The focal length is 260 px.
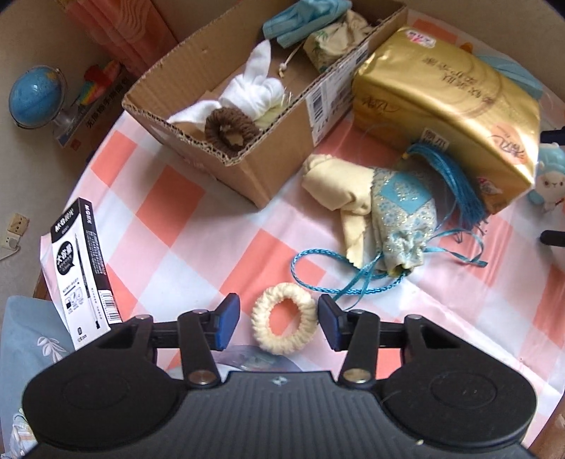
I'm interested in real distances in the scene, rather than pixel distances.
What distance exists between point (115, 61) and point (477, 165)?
1.031 m

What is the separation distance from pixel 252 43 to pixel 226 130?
0.421ft

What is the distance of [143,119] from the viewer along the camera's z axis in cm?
15.8

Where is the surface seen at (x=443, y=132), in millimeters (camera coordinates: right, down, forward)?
(99, -64, 127)

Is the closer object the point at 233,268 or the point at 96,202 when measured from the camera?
the point at 233,268

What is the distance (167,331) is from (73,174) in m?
1.176

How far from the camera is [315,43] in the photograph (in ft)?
0.608

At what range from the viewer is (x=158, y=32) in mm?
507

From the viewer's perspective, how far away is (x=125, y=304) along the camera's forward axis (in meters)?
0.203

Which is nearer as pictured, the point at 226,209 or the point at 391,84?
the point at 391,84

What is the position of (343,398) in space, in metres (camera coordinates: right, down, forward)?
(0.015, 0.037, 0.051)

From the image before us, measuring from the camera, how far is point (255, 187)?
0.155 m

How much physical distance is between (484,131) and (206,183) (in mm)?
207

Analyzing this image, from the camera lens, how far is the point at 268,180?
0.162 m

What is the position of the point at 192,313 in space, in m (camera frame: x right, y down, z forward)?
(-0.036, 0.032, 0.103)

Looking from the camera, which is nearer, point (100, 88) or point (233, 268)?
point (233, 268)

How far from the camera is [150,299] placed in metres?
0.199

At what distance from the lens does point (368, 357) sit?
69mm

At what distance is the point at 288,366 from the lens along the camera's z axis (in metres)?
0.157

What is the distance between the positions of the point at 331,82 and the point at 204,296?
172mm

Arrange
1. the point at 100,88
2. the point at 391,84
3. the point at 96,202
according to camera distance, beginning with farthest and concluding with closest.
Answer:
the point at 100,88, the point at 96,202, the point at 391,84

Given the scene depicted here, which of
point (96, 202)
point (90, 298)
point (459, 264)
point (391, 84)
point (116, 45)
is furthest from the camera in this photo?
point (116, 45)

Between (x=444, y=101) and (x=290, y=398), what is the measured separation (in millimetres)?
166
